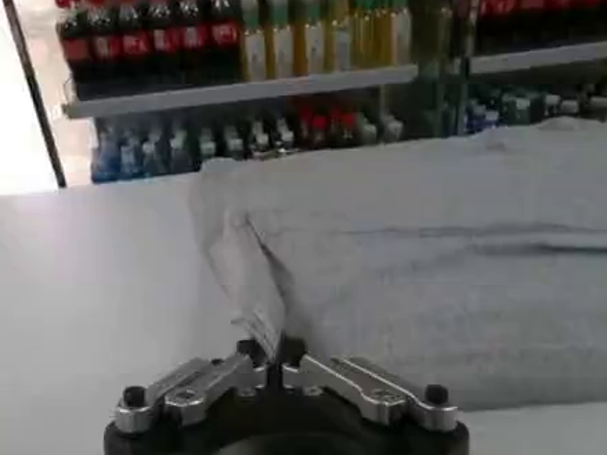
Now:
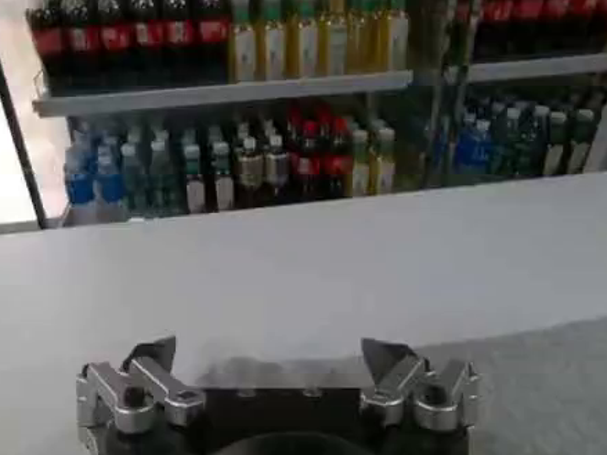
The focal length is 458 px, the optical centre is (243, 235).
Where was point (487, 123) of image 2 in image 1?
[496, 114]
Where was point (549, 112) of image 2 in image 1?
[560, 101]
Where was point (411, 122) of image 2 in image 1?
[420, 117]
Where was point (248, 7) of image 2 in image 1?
[257, 11]
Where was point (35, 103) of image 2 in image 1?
[64, 106]
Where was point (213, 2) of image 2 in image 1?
[224, 7]
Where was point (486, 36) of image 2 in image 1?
[488, 29]
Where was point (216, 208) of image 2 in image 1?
hidden
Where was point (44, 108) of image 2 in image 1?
[73, 111]
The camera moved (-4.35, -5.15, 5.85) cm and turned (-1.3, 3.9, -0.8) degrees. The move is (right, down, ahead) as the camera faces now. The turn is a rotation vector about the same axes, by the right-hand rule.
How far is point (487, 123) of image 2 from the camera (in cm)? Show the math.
Match in image 1: (496, 114)
Lens distortion: small
Without the rotation = (496, 114) rotated by (1.3, -3.9, 0.8) degrees = (460, 110)
Parallax in x = 460 − 487 = -27 px
Pixels from centre = 460 − 243 = 217 px
Depth = (focal length × move right − pixels from centre × move ahead) / parallax = (458 × (-4.35) − 217 × 5.85) / (-27) = (-1992.3 − 1269.45) / (-27) = -3261.75 / (-27) = 120.8 cm
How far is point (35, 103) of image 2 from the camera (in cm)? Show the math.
Match in image 1: (64, 106)
Lens distortion: small
Without the rotation = (64, 106) rotated by (1.3, -3.9, 0.8) degrees = (28, 88)
Parallax in y = 88 − 103 = -15 px
Pixels from centre = 88 − 235 = -147 px
Depth = (focal length × move down − pixels from centre × move ahead) / parallax = (458 × (-5.15) − (-147) × 5.85) / (-15) = (-2358.7 − (-859.95)) / (-15) = -1498.75 / (-15) = 99.9 cm
